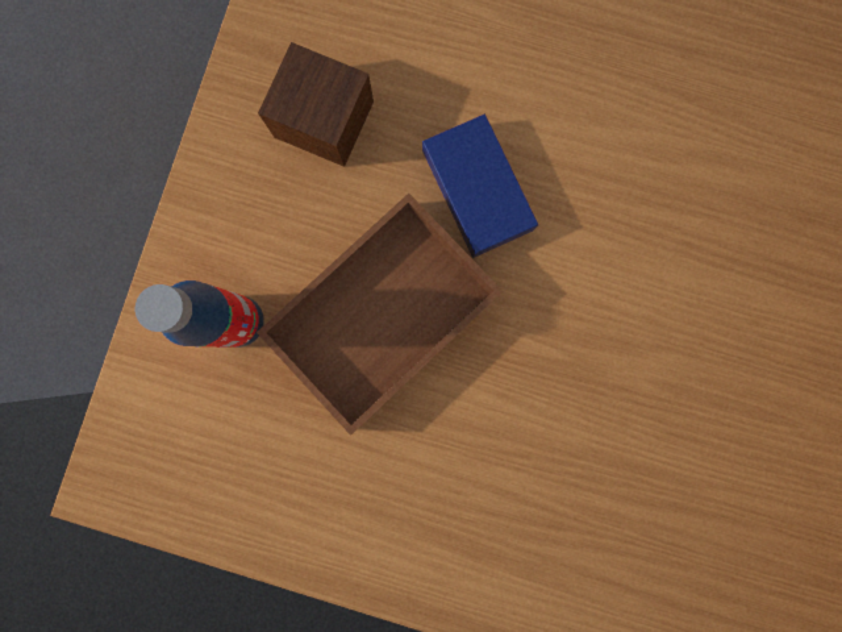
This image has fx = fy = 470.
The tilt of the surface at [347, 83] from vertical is 90°.
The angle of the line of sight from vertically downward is 4°.
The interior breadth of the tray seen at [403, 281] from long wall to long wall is 0.105 m.
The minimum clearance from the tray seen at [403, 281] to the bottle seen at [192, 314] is 0.006 m.
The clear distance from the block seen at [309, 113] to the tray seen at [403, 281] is 0.067 m.
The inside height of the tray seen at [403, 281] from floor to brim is 0.024 m.
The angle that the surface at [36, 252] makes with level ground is 90°.
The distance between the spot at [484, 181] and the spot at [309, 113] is 0.159 m.
